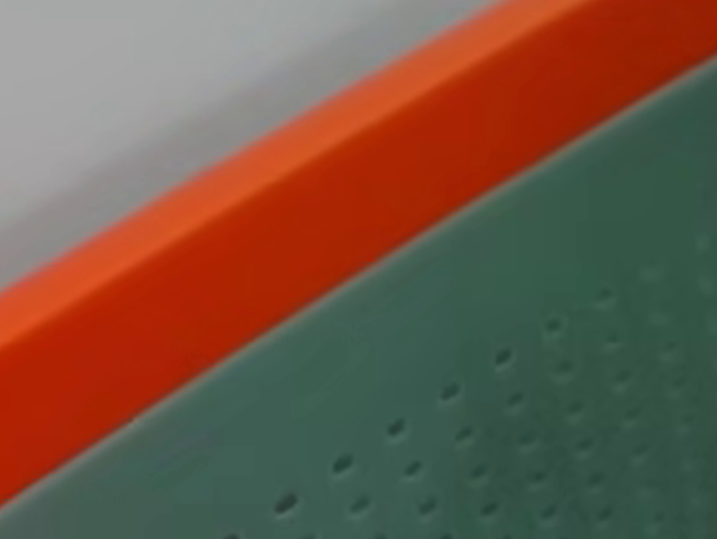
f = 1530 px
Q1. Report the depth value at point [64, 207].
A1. 23.7 cm

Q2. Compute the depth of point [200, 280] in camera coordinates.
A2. 20.5 cm

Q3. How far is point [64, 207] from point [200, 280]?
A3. 4.1 cm

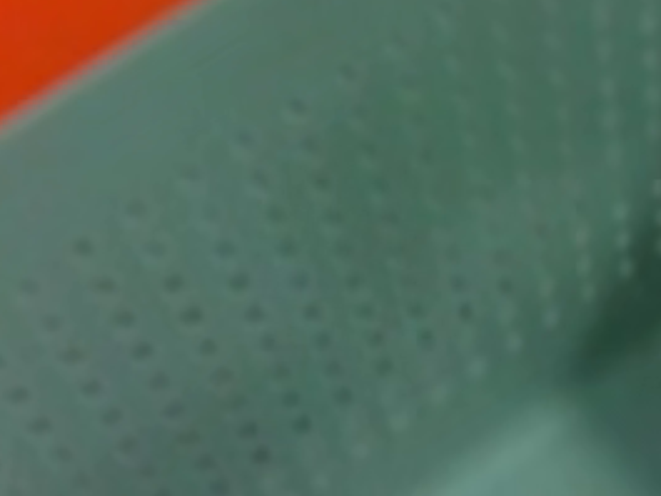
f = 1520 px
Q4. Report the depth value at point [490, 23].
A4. 25.2 cm

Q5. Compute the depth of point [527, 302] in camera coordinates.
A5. 31.9 cm

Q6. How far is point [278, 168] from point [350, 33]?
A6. 2.6 cm

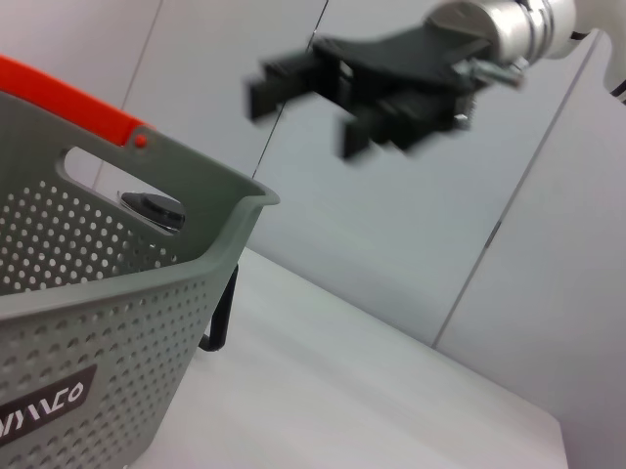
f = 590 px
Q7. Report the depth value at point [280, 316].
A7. 73.8 cm

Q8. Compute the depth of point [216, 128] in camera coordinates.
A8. 97.9 cm

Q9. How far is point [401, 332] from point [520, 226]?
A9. 23.0 cm

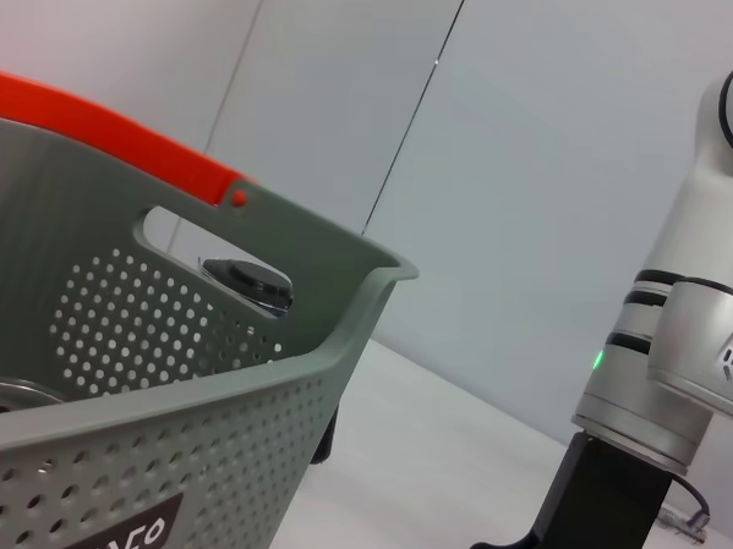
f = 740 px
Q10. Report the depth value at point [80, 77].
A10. 50.9 cm

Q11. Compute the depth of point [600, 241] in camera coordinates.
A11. 83.5 cm

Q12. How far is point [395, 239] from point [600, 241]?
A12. 24.9 cm

